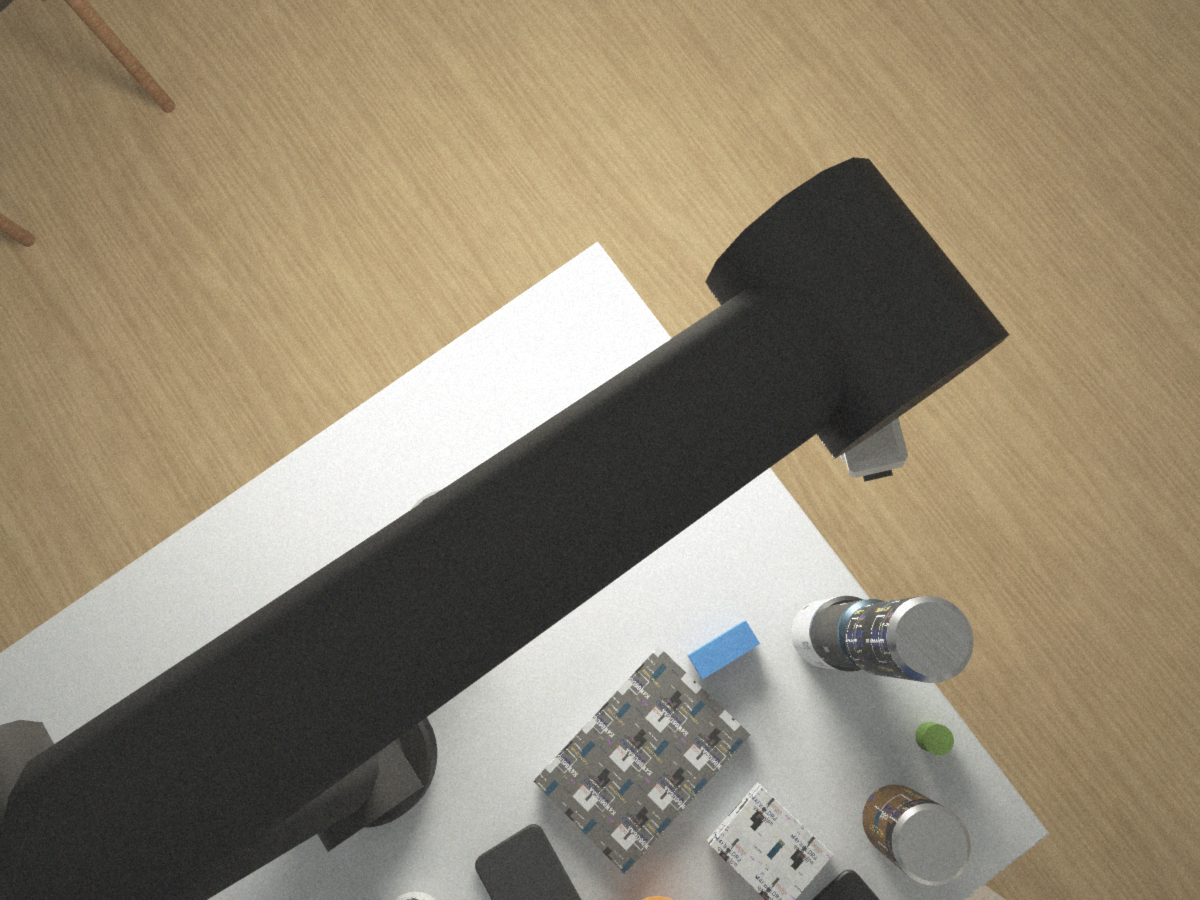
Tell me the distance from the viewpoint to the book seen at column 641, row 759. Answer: 96.0 cm
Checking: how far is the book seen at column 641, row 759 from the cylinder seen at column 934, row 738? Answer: 27.9 cm
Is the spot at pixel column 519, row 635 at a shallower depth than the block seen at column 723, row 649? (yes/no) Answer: Yes
